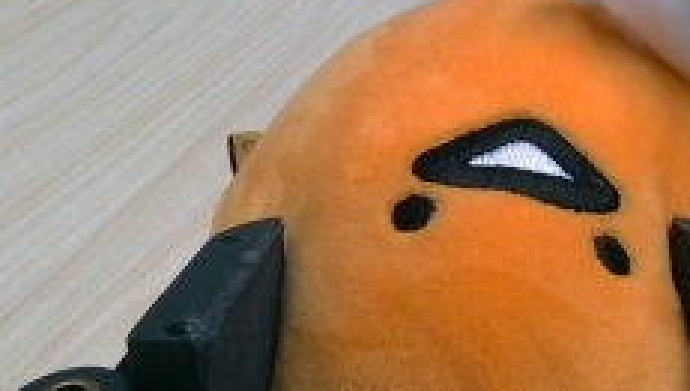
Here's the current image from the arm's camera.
[request] I need to know which of pixel (123,85) and pixel (658,85) is farther from the camera. Reply in plain English.
[reply] pixel (123,85)
[request] Give me the depth of the plush toy @ (533,296). Reply in plain English.
[reply] Its depth is about 0.078 m.
[request] How far into the scene is pixel (676,43), counting from the camera? Reply in plain English.
[reply] The depth is 0.103 m.
